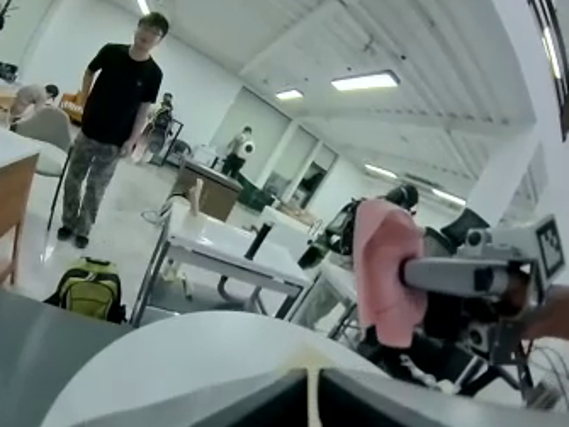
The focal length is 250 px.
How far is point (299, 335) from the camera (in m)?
0.389
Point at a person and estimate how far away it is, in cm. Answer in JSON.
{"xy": [114, 133], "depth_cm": 140.6}
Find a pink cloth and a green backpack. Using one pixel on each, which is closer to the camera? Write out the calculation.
Pink cloth: at (388, 276), depth ≈ 20.8 cm
Green backpack: at (92, 290), depth ≈ 97.0 cm
Comparison: 20.8 < 97.0
Closer to the camera: pink cloth
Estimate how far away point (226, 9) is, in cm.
293.6
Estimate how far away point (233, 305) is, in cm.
136.6
